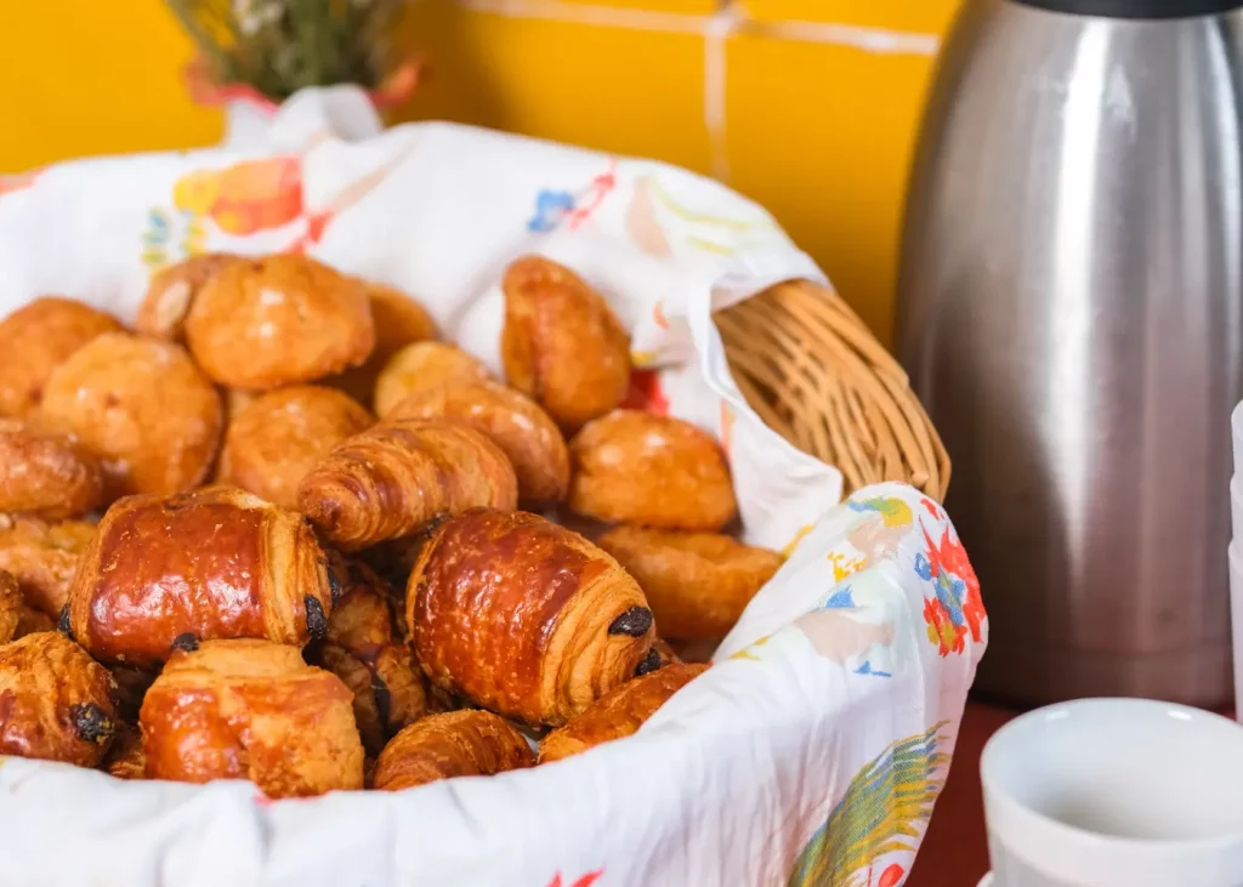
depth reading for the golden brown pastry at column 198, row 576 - 60.0 cm.
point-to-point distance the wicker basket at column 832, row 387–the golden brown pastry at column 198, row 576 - 21.2 cm.
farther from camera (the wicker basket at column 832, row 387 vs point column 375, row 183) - Point column 375, row 183.
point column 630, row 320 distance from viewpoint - 76.3 cm.
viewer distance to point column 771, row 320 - 73.1 cm.
